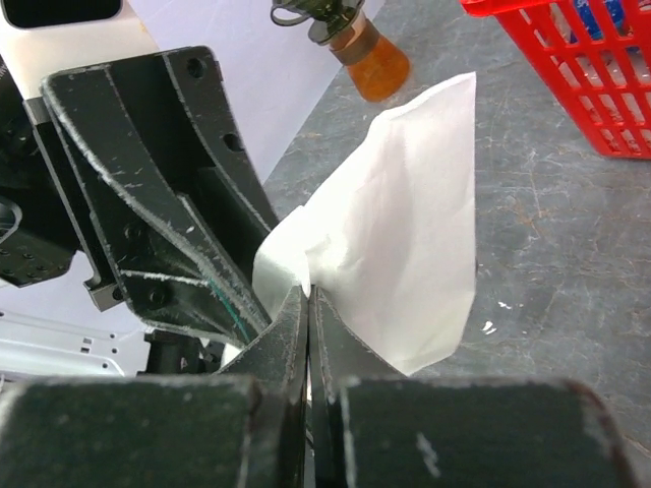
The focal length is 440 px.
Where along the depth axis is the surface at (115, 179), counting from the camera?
about 0.146 m
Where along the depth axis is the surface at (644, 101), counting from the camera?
about 0.316 m
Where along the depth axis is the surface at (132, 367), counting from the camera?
about 0.486 m
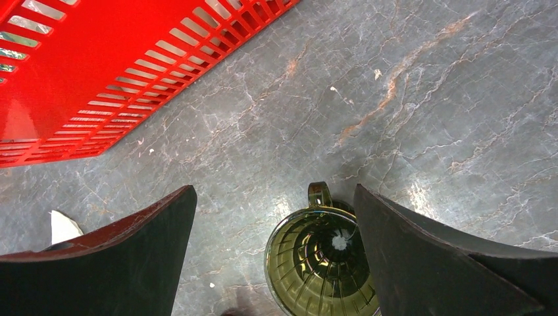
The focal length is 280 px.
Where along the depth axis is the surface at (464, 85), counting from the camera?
about 0.268 m
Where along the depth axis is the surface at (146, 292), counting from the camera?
about 0.093 m
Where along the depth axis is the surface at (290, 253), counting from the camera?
about 0.270 m
